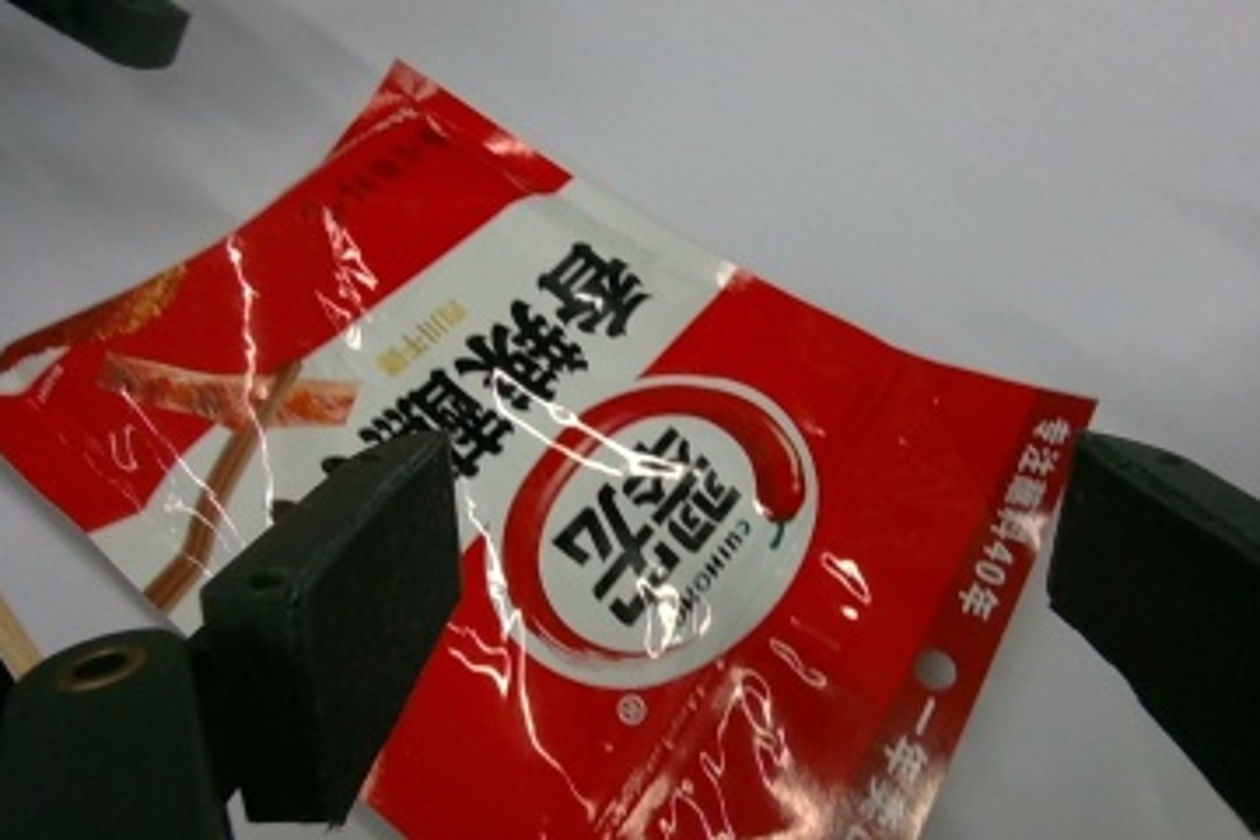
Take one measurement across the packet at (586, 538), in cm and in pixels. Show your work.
Real size ≈ 20.0 cm
Edges: (105, 303), (963, 723)
Apparent size = sqrt((963 - 105)^2 + (723 - 303)^2) = 955 px
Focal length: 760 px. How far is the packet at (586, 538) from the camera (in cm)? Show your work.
Distance from the camera = focal length * real size / apparent size = 760 * 20.0 / 955 = 15.9 cm
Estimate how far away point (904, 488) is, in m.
0.176
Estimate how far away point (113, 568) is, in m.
0.161
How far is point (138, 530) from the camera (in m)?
0.151
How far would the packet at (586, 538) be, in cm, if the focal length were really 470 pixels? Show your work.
Distance from the camera = focal length * real size / apparent size = 470 * 20.0 / 955 = 9.8 cm
